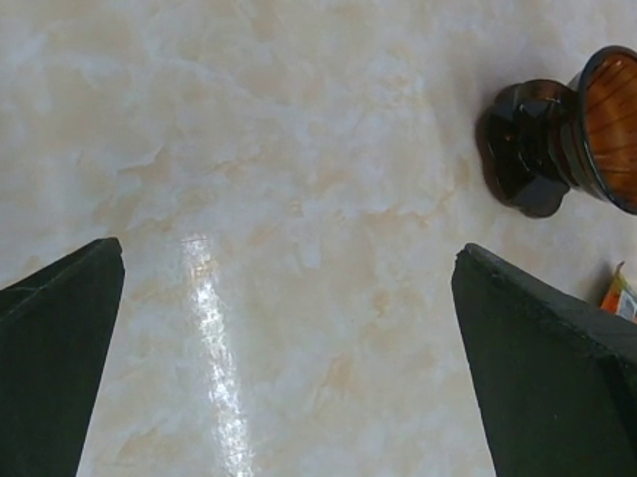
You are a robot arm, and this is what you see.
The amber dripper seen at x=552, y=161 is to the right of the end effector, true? Yes
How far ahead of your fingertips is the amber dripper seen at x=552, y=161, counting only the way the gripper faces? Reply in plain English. 7 in or so.
